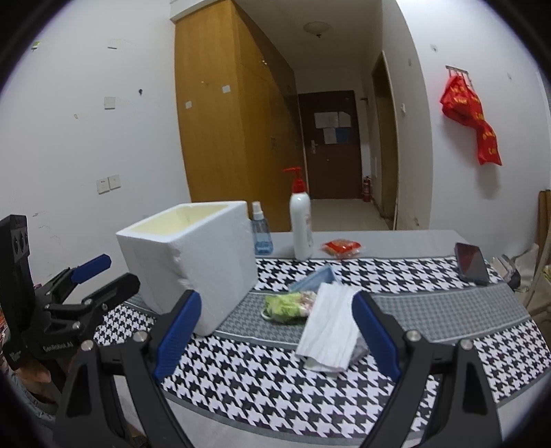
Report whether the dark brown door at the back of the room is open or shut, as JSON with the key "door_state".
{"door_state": "shut"}
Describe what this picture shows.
A robot gripper reaches toward a table with a patterned cover holding a white bin, bottles, wrappers and a white cloth or tissue, in a room with a tall wooden cabinet and a dark door behind.
is the small blue spray bottle at column 260, row 231 behind the blue mask at column 313, row 279 depth-wise
(yes/no)
yes
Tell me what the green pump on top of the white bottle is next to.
The pump on the white bottle is red, not green, and it is near a clear bluish bottle.
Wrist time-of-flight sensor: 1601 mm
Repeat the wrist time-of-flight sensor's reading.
1601 mm
Checking: how far is the wardrobe at column 224, row 131 from my camera right now in meters? Roughly is fine.
1.40 meters
distance from the white face mask at column 331, row 331 to the red packet at column 343, row 247 in meters? Roughly is fine.
0.24 meters
